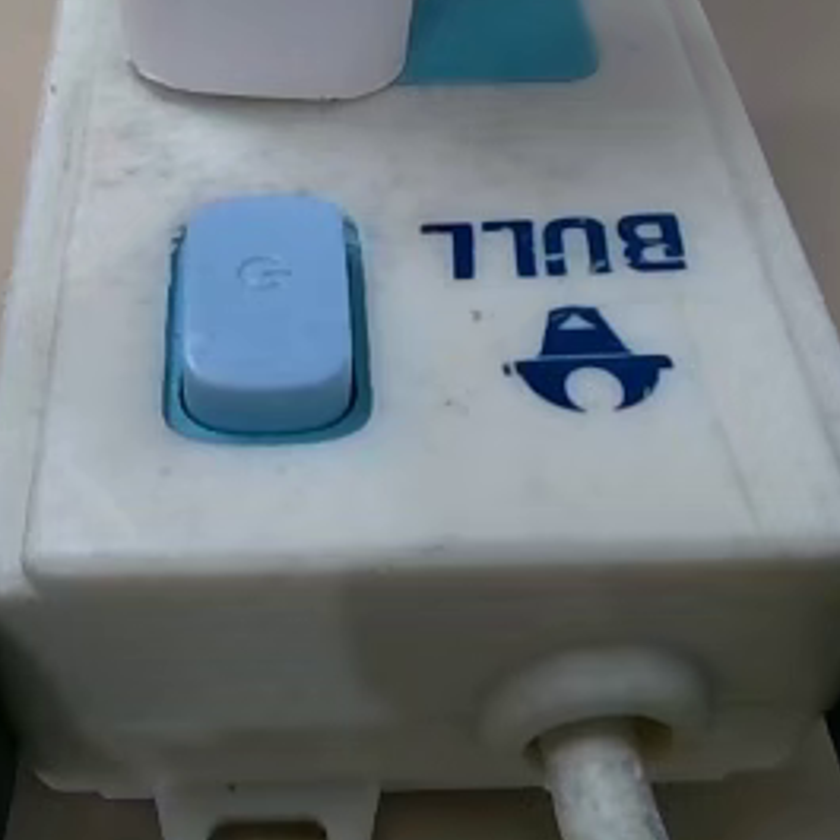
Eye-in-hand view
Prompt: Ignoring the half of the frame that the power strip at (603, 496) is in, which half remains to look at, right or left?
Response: Left

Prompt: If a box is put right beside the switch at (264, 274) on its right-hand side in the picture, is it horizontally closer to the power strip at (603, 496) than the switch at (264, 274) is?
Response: Yes

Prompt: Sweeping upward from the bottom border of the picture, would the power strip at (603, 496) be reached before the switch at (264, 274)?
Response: Yes

